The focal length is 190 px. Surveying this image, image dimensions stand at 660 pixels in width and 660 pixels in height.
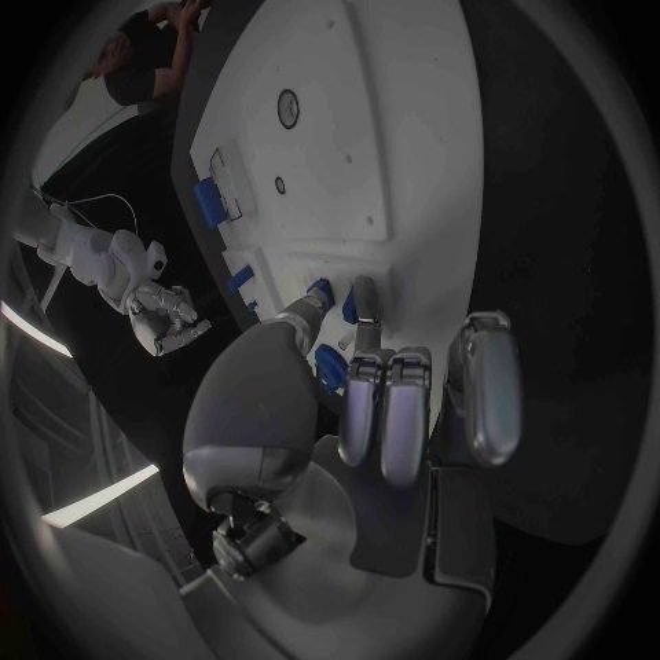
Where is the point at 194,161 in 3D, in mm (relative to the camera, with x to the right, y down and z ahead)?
(-242, -239, 220)

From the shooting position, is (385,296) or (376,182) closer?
(376,182)

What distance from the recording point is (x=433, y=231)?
8.7 cm

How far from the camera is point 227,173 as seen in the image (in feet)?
0.493

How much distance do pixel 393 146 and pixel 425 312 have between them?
0.086 metres

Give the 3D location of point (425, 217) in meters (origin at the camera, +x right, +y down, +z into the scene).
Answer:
(0.050, -0.049, 0.087)

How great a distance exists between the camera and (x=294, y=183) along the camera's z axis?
12.1cm

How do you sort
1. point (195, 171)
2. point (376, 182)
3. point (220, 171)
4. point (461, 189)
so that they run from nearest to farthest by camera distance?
point (461, 189) < point (376, 182) < point (220, 171) < point (195, 171)

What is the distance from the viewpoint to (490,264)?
0.074 metres

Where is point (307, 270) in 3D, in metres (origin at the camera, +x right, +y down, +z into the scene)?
(-0.024, -0.046, 0.169)

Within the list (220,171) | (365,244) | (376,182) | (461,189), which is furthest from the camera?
(220,171)

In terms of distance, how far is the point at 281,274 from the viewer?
22.6 cm

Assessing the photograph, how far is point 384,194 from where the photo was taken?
0.089 metres

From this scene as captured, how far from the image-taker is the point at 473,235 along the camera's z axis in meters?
0.073

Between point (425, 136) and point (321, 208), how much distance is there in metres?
0.077

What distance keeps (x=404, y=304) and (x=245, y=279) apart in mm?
215

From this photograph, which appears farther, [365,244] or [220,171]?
[220,171]

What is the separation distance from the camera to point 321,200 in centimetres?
11.5

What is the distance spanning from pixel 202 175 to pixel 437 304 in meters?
0.367

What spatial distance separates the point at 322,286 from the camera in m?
0.155

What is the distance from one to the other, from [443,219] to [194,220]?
0.606m

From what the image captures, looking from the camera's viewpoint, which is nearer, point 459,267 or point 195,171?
point 459,267

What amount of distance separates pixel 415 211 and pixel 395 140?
0.032m
